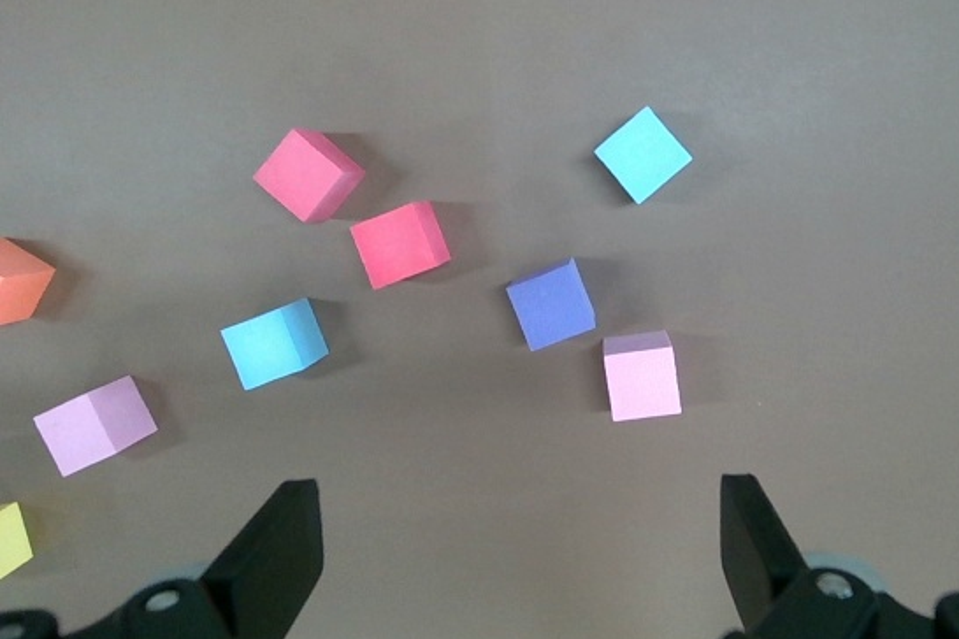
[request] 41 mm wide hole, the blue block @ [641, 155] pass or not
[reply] No.
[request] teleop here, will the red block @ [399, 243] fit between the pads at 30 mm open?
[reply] No.
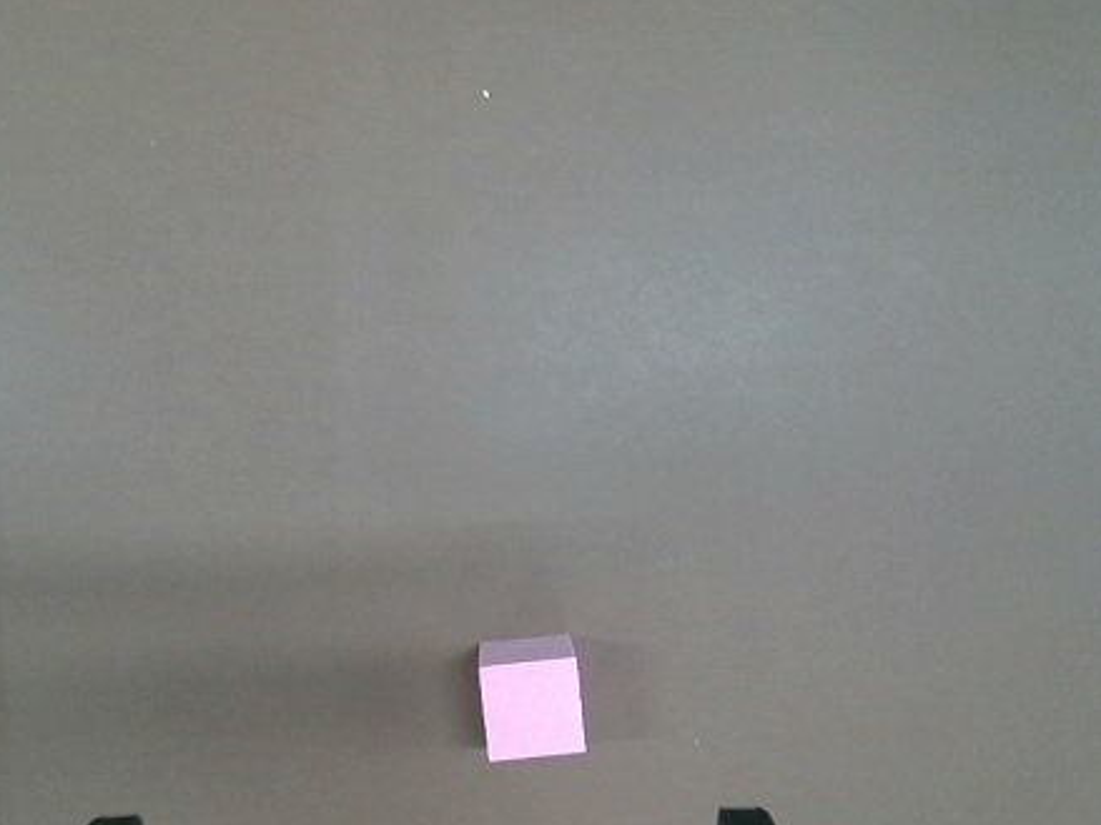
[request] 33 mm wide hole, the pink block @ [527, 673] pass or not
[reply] No.
